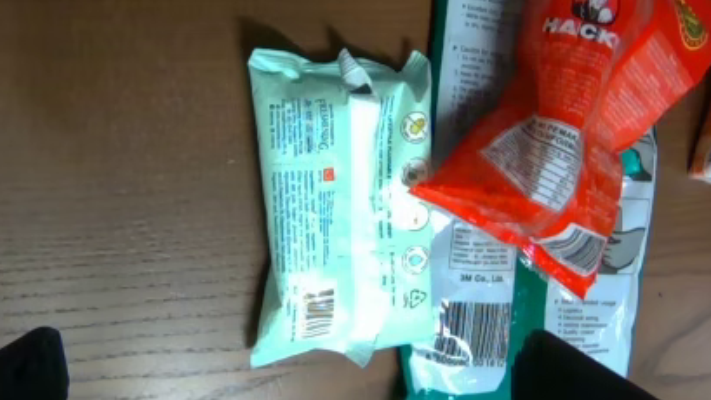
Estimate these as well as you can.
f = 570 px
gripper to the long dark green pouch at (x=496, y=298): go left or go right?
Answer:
right
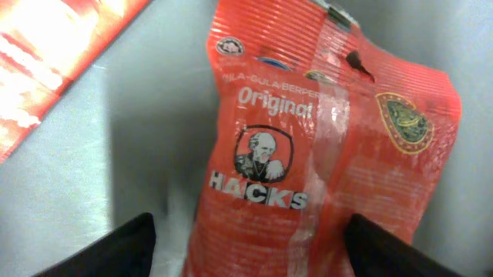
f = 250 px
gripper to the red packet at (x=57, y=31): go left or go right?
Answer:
left
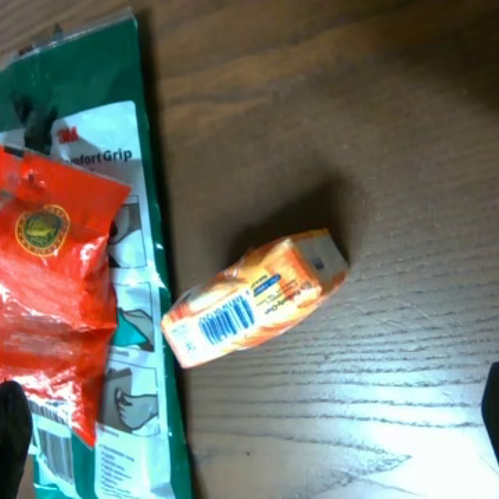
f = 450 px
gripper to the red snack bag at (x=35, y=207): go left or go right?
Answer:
left
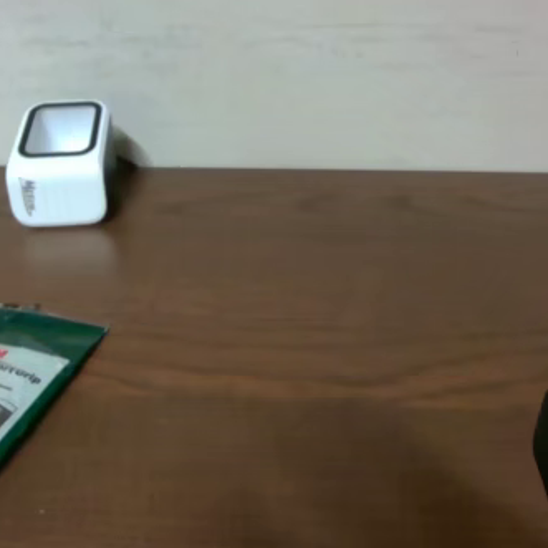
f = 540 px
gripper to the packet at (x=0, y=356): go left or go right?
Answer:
left
